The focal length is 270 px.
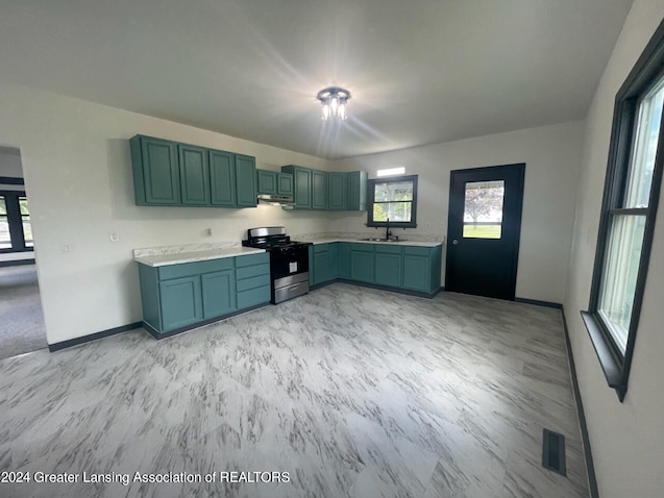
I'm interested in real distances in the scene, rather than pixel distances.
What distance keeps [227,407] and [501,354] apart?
261 centimetres

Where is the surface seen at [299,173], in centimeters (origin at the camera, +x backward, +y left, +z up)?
(-495, 60, 141)

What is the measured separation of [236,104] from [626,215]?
3427 millimetres

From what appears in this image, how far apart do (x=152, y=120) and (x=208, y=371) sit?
3.12 meters

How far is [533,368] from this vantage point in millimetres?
2462

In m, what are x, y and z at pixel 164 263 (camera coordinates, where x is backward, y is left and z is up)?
(-2.99, 1.88, -0.16)

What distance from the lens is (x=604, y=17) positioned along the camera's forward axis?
1696 mm

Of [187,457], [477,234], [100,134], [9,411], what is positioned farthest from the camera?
[477,234]

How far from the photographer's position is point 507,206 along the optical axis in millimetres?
4163

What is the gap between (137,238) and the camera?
335 centimetres

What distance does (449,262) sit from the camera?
4.75 m

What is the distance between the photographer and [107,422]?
1.87 metres

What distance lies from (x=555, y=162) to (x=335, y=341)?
3932 mm

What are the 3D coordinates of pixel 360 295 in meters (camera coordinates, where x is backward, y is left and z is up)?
(-4.74, -0.50, -0.82)

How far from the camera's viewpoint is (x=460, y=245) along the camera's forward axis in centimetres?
462

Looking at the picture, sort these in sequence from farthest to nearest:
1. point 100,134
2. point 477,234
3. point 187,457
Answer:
point 477,234 → point 100,134 → point 187,457

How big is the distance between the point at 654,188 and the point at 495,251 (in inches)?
142

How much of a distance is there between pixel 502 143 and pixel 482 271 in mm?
2044

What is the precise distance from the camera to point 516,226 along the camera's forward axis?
13.5 ft

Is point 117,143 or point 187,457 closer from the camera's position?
point 187,457

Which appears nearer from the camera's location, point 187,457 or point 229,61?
point 187,457

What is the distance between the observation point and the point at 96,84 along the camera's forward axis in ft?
8.29

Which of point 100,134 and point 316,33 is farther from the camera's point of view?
point 100,134
